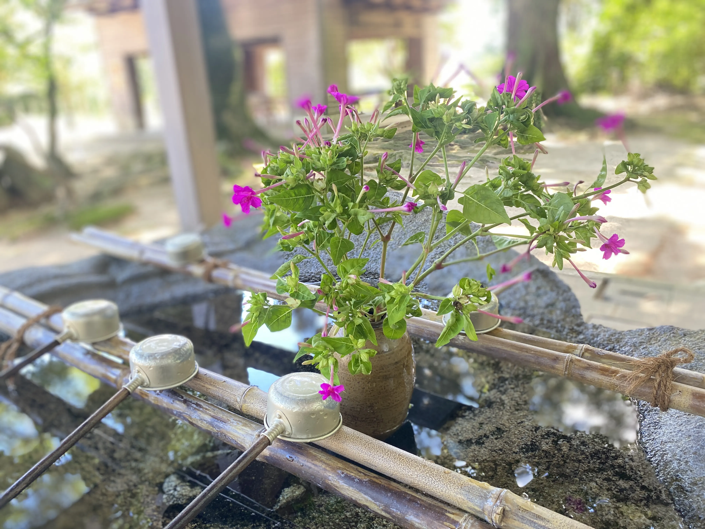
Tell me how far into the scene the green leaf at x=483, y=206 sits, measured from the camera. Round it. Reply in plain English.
The green leaf at x=483, y=206 sits about 31 inches away.
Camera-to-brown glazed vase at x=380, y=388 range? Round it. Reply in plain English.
I'd estimate 37 inches.
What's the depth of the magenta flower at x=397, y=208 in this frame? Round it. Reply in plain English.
It's 30 inches away.
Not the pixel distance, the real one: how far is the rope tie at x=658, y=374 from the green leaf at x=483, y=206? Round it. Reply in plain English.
13 inches
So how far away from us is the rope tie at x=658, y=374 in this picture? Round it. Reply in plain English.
I'd say 36 inches.
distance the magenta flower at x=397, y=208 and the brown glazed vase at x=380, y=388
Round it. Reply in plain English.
11 inches or so.
